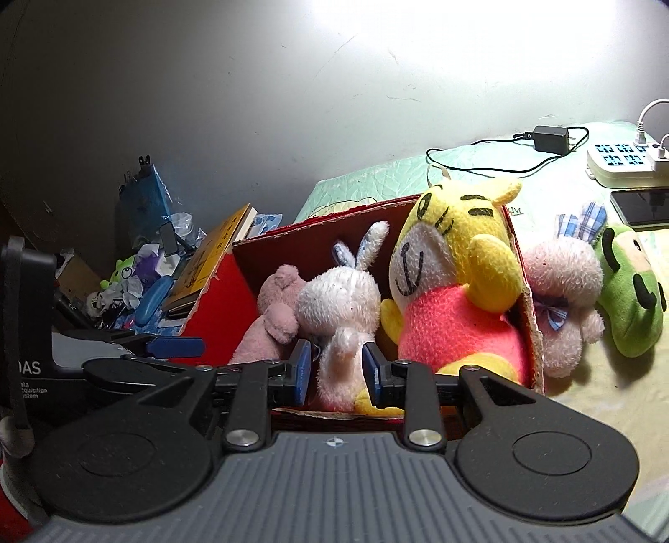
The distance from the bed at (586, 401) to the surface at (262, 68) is 73.5 centimeters.
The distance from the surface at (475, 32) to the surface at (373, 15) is 18.6 centimeters.
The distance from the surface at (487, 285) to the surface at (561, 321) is 11.2 centimeters.
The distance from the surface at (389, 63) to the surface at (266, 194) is 44.5 centimeters.
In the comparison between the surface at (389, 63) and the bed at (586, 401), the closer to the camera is the bed at (586, 401).
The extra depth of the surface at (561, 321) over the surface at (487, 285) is 4.5 centimeters.
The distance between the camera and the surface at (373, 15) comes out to 41.7 centimeters.
